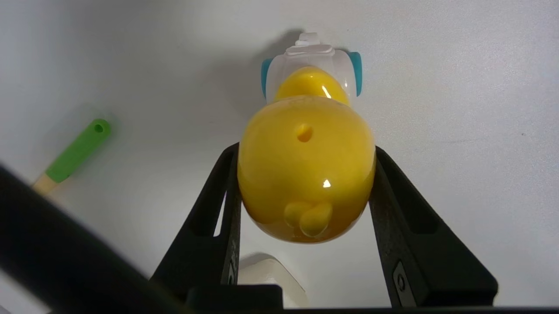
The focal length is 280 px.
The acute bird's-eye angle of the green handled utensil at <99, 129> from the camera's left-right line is 38 degrees.
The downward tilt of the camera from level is 65 degrees.
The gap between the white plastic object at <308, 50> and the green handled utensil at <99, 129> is 13 cm.
